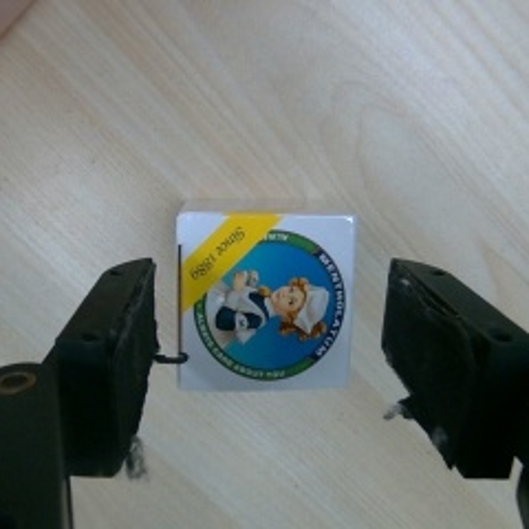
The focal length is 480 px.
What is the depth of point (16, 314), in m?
0.180
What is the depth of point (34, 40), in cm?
16.2
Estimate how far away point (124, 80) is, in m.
0.166
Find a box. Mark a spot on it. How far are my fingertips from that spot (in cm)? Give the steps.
Where the fingertips would meet: at (266, 301), depth ≈ 11.2 cm
Box: at (265, 258), depth ≈ 11.6 cm
Ahead = object depth − fingertip depth = 11.6 − 11.2 = 0.4 cm
Right of the fingertips ≈ 0.0 cm
Down from the fingertips ≈ -1.0 cm
Distance = √(ahead² + right² + down²) = √(0.4² + 0.0² + (-1.0)²) = 1.1 cm
